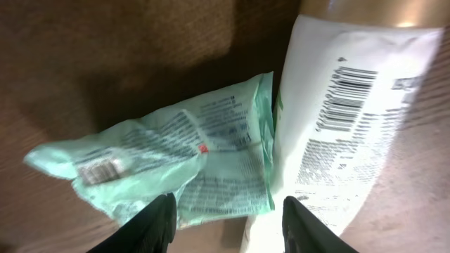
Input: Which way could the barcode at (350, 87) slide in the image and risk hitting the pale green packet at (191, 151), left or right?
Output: Left
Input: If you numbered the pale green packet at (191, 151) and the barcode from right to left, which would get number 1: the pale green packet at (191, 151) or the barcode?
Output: The barcode
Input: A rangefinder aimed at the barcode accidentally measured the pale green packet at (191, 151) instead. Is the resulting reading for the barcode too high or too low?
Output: Too high
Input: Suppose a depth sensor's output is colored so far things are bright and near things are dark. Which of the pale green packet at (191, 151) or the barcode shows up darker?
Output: The barcode
